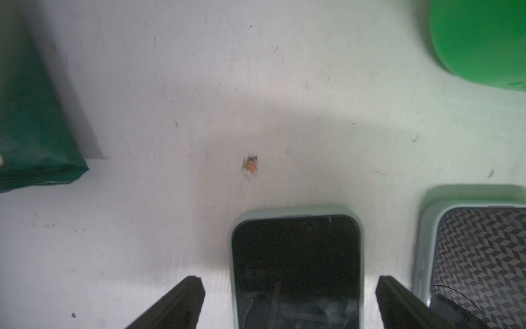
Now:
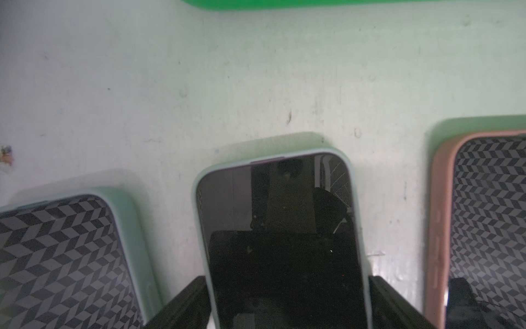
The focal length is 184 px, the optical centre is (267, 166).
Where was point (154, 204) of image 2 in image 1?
[366, 224]
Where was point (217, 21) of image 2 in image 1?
[456, 86]
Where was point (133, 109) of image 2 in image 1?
[369, 144]
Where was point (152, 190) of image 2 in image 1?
[367, 212]
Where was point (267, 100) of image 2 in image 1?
[478, 156]
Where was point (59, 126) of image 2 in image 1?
[304, 148]
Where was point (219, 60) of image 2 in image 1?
[449, 117]
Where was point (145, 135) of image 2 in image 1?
[374, 167]
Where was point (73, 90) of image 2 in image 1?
[323, 120]
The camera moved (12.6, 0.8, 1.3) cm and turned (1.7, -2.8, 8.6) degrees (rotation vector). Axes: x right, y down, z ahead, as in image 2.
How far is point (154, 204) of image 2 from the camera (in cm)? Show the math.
Same point in image 1: (366, 224)
Lens distortion: small
With the camera's turn undone = (366, 224) rotated by (-1.7, 2.8, -8.6) degrees = (387, 215)
Shift in x = 387 - 154 = 233 px
Pixels from centre = 387 - 267 = 120 px
Depth = (focal length * move right - pixels from centre * move ahead) / shift = (184 * 12.6 - 120 * 1.3) / 233 = (2318.4 - 156) / 233 = 2162.4 / 233 = 9.3 cm
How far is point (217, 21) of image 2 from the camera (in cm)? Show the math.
Same point in image 1: (456, 86)
Lens distortion: small, but non-square pixels can throw off triangulation
Estimated depth ~ 8.6 cm
